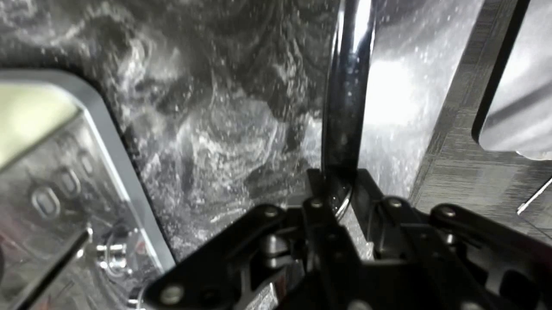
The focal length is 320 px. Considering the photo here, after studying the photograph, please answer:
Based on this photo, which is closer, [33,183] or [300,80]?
[33,183]

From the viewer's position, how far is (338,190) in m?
0.168

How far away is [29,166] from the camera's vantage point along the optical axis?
144mm

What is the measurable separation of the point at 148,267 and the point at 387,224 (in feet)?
0.642

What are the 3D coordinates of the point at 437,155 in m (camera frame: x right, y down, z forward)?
(0.750, -0.004, 1.498)

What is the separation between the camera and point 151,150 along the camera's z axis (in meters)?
0.230

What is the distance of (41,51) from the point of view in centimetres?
19.2

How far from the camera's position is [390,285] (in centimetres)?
8.7

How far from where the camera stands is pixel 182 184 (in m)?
0.247

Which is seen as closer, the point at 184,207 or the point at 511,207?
the point at 184,207

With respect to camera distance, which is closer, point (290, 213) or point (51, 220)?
point (290, 213)

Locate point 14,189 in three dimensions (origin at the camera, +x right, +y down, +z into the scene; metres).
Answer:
(-0.114, 0.014, 0.137)

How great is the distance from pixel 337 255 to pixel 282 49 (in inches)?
5.41

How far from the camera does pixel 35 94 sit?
0.168 m

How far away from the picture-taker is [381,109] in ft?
0.688

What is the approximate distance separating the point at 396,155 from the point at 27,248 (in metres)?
0.221

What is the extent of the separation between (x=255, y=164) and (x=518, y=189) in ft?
5.910

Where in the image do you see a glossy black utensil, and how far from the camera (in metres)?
[349, 85], 0.144 metres
